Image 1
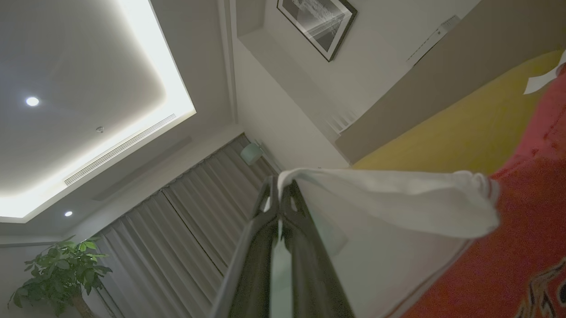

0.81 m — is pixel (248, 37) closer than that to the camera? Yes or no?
No.
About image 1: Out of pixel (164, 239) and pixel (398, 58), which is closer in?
Pixel (398, 58).
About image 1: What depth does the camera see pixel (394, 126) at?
1.20 m.
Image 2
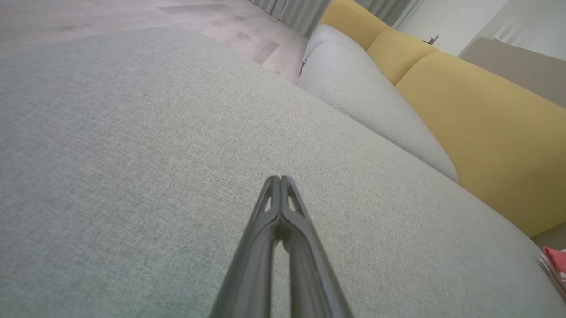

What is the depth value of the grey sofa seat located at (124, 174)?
0.15 m.
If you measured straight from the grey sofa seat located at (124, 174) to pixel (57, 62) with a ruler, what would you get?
0.15 m.
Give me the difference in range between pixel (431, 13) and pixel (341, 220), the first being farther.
2.00 m.
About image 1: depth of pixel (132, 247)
2.92 m.
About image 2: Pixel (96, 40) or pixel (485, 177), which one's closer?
Pixel (96, 40).
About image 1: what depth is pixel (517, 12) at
0.60 m.
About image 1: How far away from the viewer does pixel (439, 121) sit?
0.75 m.
